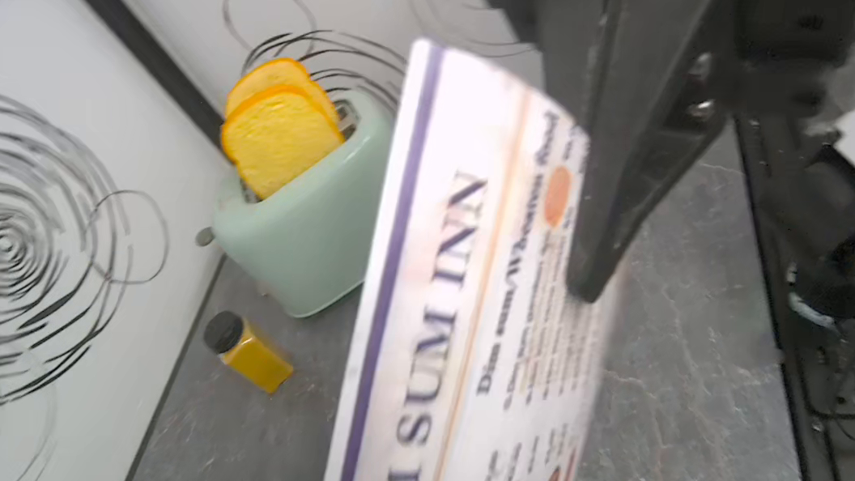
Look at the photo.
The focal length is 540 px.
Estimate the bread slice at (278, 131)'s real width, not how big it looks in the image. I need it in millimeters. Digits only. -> 103
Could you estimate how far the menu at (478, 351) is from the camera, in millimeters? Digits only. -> 120
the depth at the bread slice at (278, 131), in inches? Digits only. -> 21.9
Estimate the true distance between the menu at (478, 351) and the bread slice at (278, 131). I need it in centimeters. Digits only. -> 49.0
